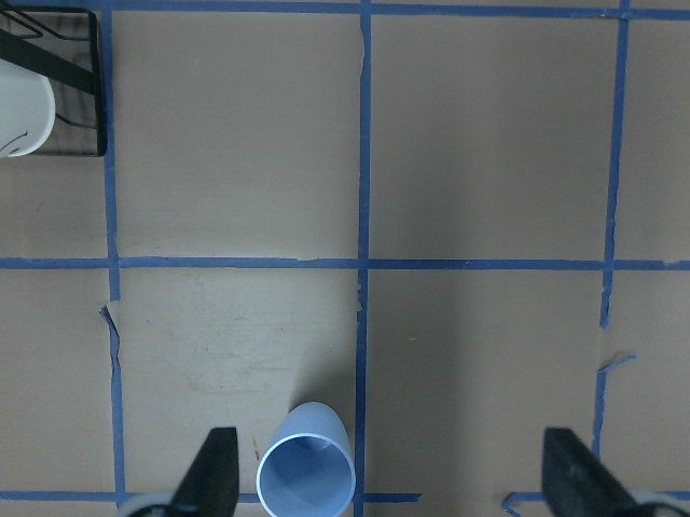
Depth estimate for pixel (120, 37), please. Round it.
About 46 centimetres.
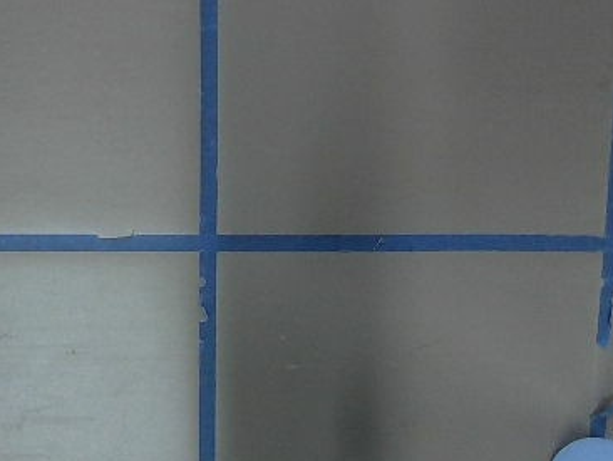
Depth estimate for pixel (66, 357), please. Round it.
About 45 centimetres.
